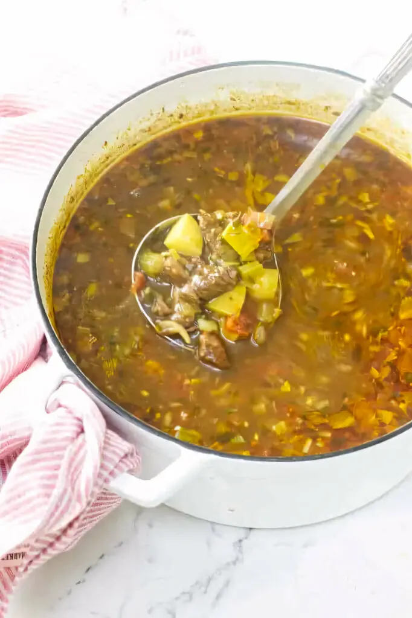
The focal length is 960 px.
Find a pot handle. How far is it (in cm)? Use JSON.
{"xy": [126, 479], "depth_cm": 57.6}
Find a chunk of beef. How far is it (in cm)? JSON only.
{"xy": [214, 235], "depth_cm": 68.1}
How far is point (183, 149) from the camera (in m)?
0.737
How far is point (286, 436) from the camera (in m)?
0.621
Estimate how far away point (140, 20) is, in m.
0.820
